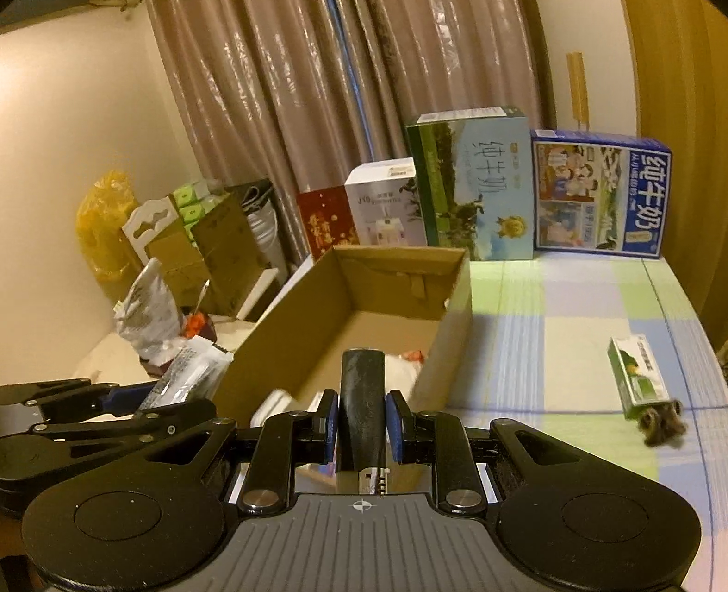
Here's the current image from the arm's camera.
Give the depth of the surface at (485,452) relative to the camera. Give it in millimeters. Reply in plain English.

By my estimate, the surface at (485,452) is 82 millimetres from the camera.

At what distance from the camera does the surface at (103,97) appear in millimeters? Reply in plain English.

The depth of the surface at (103,97) is 1174 millimetres.

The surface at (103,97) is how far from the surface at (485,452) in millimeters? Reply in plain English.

The distance separating the surface at (485,452) and the surface at (103,97) is roughly 2050 millimetres.

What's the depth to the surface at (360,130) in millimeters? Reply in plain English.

The range from the camera to the surface at (360,130) is 1430 millimetres.

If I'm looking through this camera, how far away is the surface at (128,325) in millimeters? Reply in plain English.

In this image, the depth of the surface at (128,325) is roughly 996 millimetres.

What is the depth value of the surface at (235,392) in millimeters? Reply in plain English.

The distance between the lens and the surface at (235,392) is 370 millimetres.

